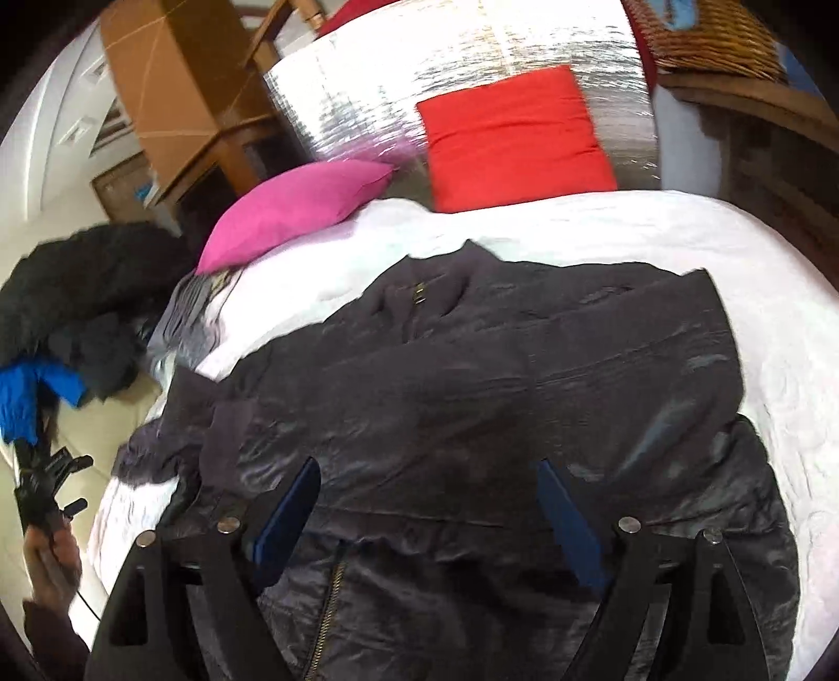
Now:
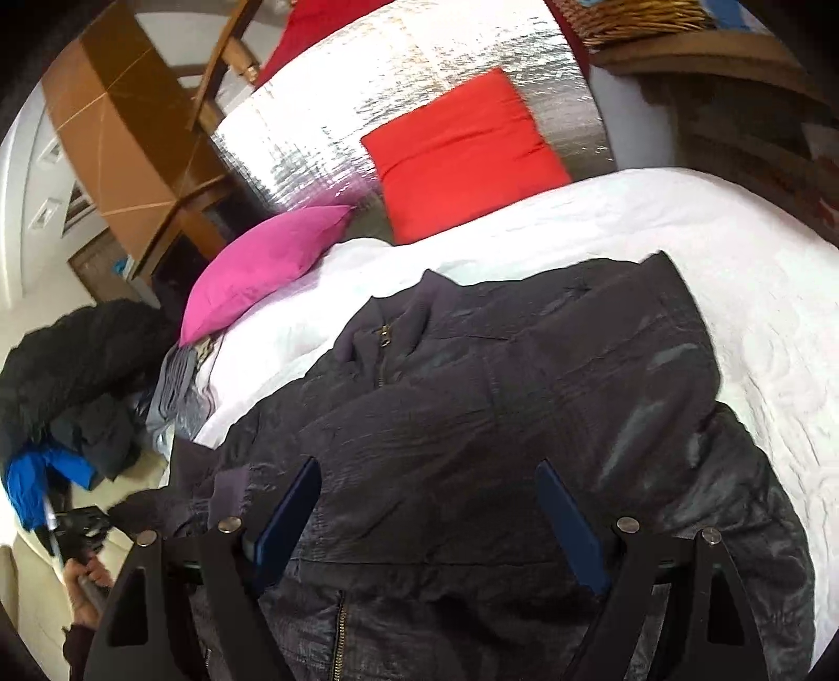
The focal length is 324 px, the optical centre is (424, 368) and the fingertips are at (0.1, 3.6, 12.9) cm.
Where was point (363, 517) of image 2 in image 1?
[383, 465]
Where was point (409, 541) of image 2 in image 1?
[431, 495]
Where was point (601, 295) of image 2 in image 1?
[643, 295]
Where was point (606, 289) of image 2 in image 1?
[648, 291]
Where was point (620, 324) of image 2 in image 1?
[659, 324]
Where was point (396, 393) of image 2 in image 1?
[427, 349]
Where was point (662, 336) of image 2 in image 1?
[697, 343]
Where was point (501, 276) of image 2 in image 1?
[542, 260]
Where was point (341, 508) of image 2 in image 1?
[358, 454]
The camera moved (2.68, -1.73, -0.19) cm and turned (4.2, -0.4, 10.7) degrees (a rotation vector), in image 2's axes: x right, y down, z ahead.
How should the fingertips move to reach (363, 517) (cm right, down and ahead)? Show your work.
Match in image 1: (383, 465)
Lens distortion: too large to triangulate
Depth by eye: about 19.5 cm
Right of the camera: about -4.1 cm
Down from the camera: about 9.9 cm
Offset = (right, down, depth) - fingertips = (-4.1, 9.9, 19.5) - (0.1, 3.6, 12.9) = (-4.2, 6.3, 6.6) cm
Between the fingers? no
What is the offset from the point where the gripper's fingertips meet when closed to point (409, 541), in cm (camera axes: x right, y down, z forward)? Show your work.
Match in image 1: (431, 495)
Lens distortion: too large to triangulate
Depth by eye: about 16.8 cm
Right of the camera: about -0.9 cm
Down from the camera: about 10.0 cm
Offset = (right, down, depth) - fingertips = (-0.9, 10.0, 16.8) - (0.1, 3.6, 12.9) = (-1.0, 6.4, 3.9) cm
Between the fingers? no
